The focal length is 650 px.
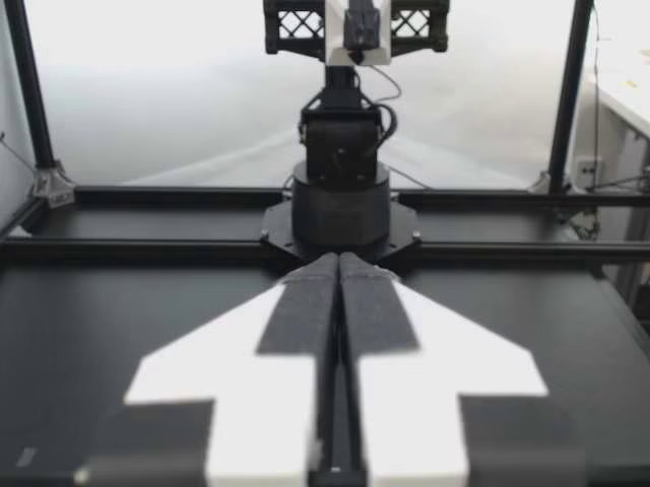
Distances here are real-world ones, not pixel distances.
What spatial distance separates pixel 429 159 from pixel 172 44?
15.89 inches

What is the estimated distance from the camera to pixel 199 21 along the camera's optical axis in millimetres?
877

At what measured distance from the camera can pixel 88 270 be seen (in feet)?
2.470

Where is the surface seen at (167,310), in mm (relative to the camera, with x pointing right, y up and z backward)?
(-187, -75, -679)

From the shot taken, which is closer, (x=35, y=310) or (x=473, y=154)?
(x=35, y=310)

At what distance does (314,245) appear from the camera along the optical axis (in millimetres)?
721

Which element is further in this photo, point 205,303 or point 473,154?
point 473,154

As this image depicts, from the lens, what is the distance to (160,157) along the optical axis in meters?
0.970

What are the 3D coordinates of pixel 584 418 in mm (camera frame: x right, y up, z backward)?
(201, -150, -544)

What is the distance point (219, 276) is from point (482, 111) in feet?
1.512

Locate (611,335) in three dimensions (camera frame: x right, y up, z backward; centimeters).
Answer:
(26.6, -9.5, -64.7)

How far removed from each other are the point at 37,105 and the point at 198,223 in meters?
0.274

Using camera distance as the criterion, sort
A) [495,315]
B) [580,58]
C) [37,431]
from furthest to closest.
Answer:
[580,58], [495,315], [37,431]

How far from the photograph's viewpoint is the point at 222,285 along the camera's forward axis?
2.369 ft

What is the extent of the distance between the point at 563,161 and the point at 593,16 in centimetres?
19.8

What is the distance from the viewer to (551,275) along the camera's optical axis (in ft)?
2.453

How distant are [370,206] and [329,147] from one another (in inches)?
3.27

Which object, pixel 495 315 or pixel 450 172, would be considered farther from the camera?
pixel 450 172

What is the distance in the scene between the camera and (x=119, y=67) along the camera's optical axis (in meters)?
0.904

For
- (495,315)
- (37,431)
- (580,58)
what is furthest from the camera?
(580,58)

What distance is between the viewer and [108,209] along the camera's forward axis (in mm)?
900

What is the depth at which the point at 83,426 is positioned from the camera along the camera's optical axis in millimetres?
530

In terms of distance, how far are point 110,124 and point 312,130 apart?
43.3cm
